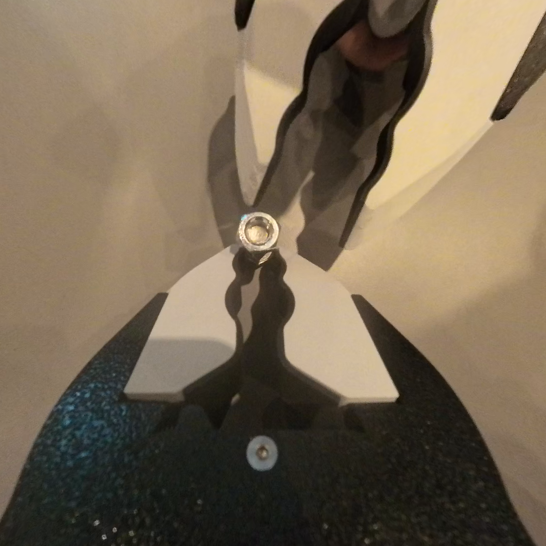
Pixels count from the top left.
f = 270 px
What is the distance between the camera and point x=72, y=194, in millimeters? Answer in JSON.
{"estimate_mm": 146}
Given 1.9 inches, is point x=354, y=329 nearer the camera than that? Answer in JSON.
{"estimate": false}
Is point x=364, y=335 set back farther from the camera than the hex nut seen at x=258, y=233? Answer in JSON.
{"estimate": false}
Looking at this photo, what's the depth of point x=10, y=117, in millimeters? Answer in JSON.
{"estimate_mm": 148}
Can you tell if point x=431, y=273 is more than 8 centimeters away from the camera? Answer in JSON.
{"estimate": true}
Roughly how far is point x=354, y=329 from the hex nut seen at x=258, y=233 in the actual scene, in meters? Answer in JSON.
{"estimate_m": 0.053}
